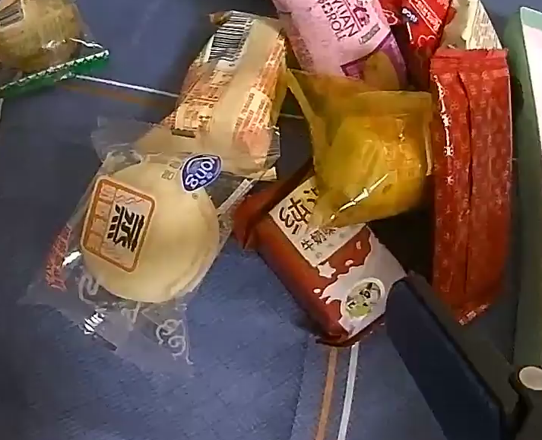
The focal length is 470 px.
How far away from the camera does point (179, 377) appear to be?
0.190m

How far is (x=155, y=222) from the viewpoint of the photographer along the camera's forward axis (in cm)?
16.1

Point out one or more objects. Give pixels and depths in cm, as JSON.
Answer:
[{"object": "yellow pack", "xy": [369, 148], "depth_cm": 17.0}, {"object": "long red pack", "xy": [471, 169], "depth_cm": 17.7}, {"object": "round pale bun", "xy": [153, 234], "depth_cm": 16.1}, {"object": "green-wrapped cake", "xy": [40, 29], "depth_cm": 21.9}, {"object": "pink Swiss roll pack", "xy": [328, 7], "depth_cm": 18.4}]

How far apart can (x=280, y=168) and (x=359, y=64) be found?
63 mm

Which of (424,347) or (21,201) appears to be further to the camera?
(21,201)

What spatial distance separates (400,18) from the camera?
219 millimetres

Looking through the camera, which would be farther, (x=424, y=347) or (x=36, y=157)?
(x=36, y=157)

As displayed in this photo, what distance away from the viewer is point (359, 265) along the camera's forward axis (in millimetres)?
190

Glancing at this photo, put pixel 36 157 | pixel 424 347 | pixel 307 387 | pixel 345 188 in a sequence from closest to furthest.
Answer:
pixel 424 347 → pixel 345 188 → pixel 307 387 → pixel 36 157

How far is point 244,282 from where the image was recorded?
207mm

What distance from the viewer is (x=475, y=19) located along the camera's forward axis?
0.222 m

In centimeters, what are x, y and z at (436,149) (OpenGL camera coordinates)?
(6.4, 2.5, -17.1)

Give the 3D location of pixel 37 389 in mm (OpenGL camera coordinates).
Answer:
(-98, -79, -179)

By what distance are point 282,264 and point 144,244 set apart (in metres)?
0.058

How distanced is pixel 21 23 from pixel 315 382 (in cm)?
24.3

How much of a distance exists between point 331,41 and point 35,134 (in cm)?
15.6

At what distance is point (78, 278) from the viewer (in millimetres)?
171

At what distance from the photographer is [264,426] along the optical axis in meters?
0.187
